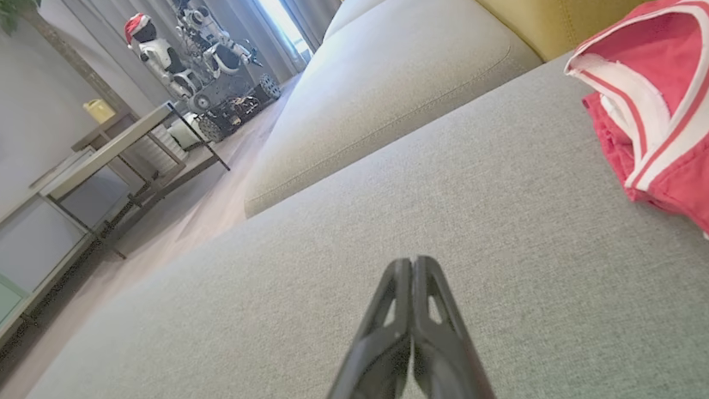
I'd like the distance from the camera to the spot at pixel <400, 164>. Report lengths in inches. The depth is 15.8 inches.
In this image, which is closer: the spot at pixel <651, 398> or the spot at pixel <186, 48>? Closer: the spot at pixel <651, 398>
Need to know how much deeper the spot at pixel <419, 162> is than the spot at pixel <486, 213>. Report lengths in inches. Depth difference is 4.5 inches.
